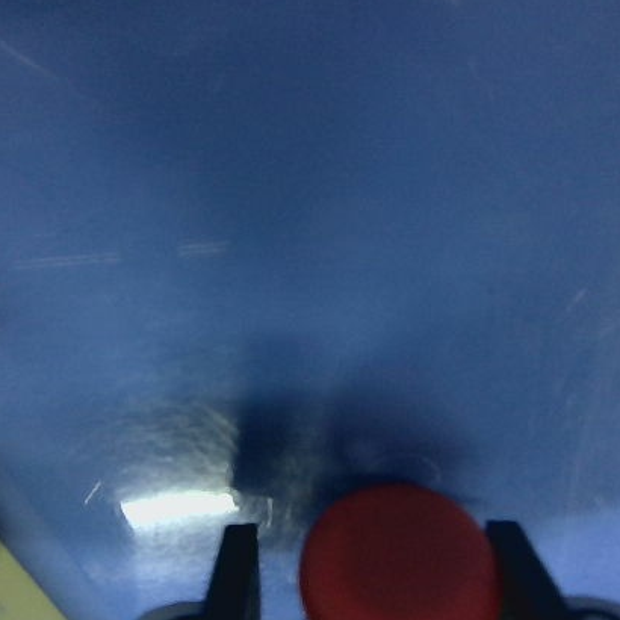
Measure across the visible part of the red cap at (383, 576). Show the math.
Physical span ≈ 3.6 cm
Endpoints: (300, 576), (498, 576)
Span in pixels = 498 - 300 = 198 px
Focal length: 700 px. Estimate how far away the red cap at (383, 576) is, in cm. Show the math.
Depth = focal length * physical span / span in pixels = 700 * 3.6 / 198 = 12.7 cm
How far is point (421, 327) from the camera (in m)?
0.119
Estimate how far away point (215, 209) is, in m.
0.105
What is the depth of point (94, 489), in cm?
14.5
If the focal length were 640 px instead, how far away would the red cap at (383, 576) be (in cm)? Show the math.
Depth = focal length * physical span / span in pixels = 640 * 3.6 / 198 = 11.6 cm
